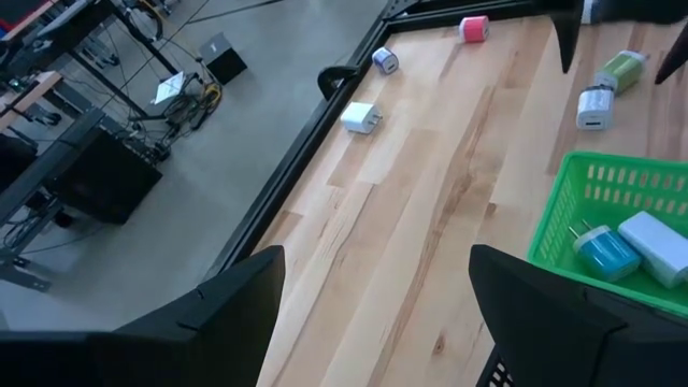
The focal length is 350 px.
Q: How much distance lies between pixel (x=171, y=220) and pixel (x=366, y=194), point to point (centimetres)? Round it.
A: 216
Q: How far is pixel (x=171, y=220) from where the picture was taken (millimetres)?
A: 2258
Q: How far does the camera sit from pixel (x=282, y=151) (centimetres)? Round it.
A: 217
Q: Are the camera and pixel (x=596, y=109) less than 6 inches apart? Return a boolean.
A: False
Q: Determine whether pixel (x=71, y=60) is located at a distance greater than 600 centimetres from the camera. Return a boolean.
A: False
